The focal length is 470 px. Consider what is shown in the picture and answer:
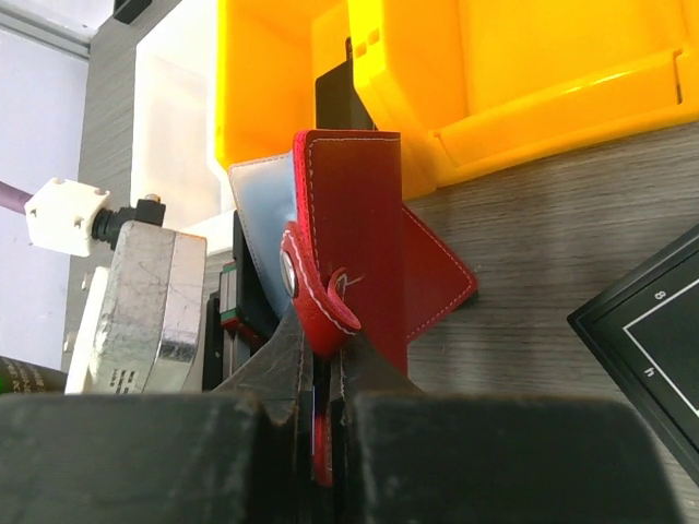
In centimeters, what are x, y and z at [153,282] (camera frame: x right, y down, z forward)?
(-5.2, 0.5, 12.3)

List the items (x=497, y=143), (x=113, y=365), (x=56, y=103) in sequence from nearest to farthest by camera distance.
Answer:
(x=113, y=365) < (x=497, y=143) < (x=56, y=103)

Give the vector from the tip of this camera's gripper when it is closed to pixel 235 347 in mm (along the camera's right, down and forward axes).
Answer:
(-35, 15, 26)

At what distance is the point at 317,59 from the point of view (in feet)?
1.133

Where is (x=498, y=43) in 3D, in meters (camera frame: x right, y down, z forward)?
(0.080, -0.117, 0.254)

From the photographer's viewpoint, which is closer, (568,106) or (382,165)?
(382,165)

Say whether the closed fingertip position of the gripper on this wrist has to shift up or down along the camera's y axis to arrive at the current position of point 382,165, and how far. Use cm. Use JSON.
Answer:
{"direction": "up", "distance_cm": 4.6}

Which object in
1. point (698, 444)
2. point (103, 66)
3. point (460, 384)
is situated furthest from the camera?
point (103, 66)

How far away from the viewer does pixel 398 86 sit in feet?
0.685

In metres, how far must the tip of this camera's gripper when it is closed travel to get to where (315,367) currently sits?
0.054

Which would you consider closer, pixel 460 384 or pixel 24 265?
pixel 460 384

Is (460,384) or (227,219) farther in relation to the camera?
(227,219)

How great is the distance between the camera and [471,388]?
0.247m

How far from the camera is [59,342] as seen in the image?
0.716 meters

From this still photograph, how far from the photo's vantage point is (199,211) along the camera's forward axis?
1.358ft

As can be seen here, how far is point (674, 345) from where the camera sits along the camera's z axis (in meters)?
0.176

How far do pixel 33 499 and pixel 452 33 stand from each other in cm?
28.9

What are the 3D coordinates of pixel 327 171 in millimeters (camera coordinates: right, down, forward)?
(-6, -23, 122)

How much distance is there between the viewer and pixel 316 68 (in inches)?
13.60

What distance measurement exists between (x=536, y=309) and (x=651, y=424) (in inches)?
2.67

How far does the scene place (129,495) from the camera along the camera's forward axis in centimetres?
3.0

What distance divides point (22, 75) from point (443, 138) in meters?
0.761

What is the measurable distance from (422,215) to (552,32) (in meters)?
0.113

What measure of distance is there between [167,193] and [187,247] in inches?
11.25

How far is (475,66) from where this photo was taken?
0.261m

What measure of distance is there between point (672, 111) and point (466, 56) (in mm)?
117

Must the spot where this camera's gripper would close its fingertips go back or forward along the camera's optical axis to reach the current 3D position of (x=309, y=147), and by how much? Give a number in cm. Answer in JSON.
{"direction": "back", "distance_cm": 3.2}
